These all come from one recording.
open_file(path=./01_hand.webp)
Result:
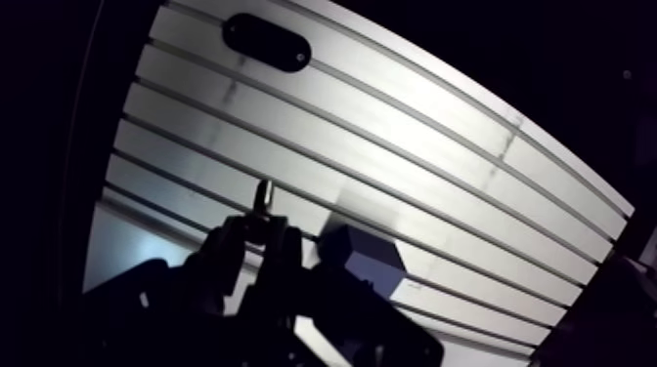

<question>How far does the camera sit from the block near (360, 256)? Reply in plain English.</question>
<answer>Its depth is about 41.6 cm.</answer>
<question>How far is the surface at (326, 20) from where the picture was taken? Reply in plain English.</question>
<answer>The depth is 39.7 cm.</answer>
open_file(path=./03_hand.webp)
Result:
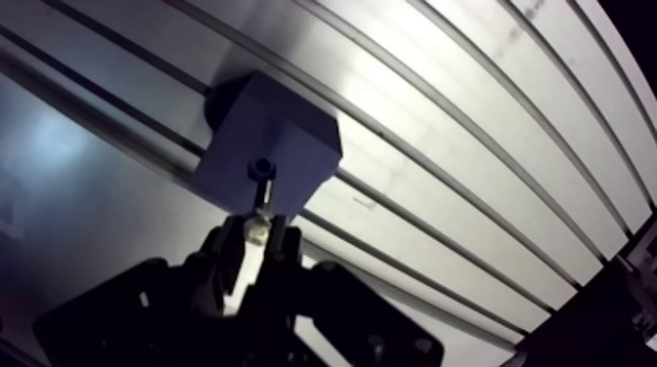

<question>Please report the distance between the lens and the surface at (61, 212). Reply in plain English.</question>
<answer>Estimated at 31.6 cm.</answer>
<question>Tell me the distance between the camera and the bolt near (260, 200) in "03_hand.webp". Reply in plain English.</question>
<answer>19.0 cm.</answer>
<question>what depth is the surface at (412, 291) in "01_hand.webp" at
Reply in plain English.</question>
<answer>About 52.2 cm.</answer>
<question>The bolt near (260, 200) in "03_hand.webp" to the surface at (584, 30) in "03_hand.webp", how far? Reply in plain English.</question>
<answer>Around 30.5 cm, point to point.</answer>
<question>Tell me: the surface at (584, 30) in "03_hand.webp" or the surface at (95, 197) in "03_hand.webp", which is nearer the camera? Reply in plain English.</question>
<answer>I'd say the surface at (584, 30) in "03_hand.webp".</answer>
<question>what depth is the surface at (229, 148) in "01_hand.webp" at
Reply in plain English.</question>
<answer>The depth is 43.4 cm.</answer>
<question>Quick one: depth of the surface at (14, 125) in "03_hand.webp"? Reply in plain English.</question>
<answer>About 26.5 cm from the camera.</answer>
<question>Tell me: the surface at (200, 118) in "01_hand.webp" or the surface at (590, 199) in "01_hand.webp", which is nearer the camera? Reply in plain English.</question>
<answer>The surface at (200, 118) in "01_hand.webp" is in front.</answer>
